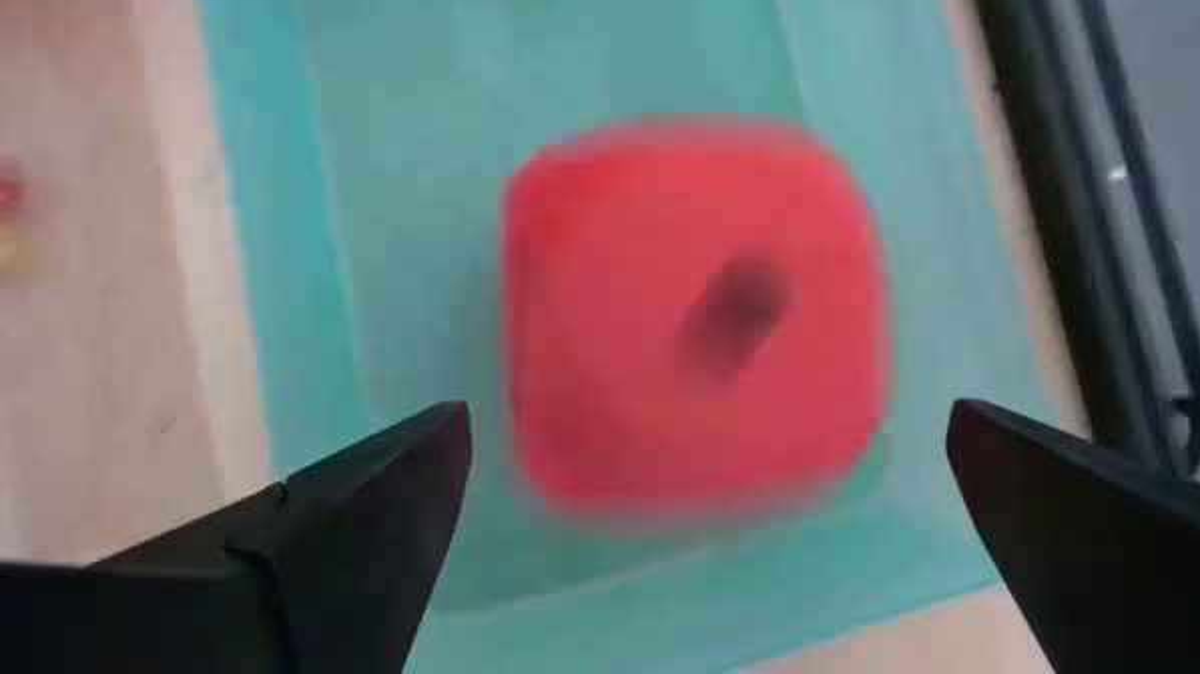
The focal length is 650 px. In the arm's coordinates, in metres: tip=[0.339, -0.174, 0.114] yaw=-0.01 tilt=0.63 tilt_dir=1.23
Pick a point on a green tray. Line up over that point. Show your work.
Green tray: at (322, 193)
Spot straight below the gripper: (605, 446)
Offset right in the picture ~ -0.092 m
Offset up in the picture ~ 0.077 m
Picture right, in the arm's axes = (cos(yaw), sin(yaw)) = (cos(-0.01), sin(-0.01)) = (1.000, -0.010)
Picture up, in the arm's axes = (-sin(yaw), cos(yaw)) = (0.010, 1.000)
Move = offset right * picture right + offset up * picture up = -0.092 * (1.000, -0.010) + 0.077 * (0.010, 1.000) = (-0.091, 0.078) m
New position = tip + move = (0.339, -0.174) + (-0.091, 0.078) = (0.248, -0.096) m
Distance to move = sqrt((-0.091)**2 + 0.078**2) = 0.120 m
Lined up to begin with (within 0.02 m)? 0.120 >= 0.02, so no
